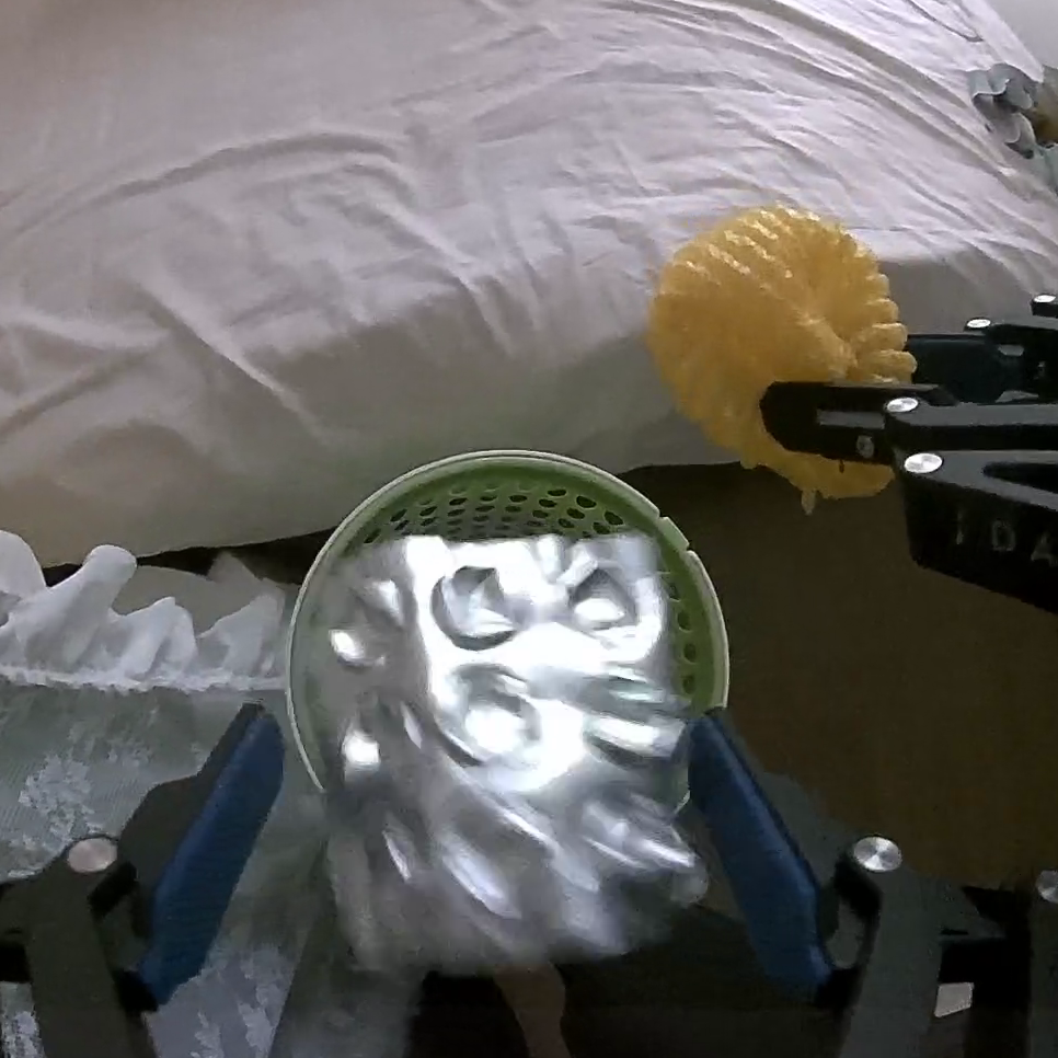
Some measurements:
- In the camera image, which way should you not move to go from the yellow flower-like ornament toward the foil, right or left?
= right
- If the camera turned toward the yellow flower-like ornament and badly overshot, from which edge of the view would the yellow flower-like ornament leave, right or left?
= left
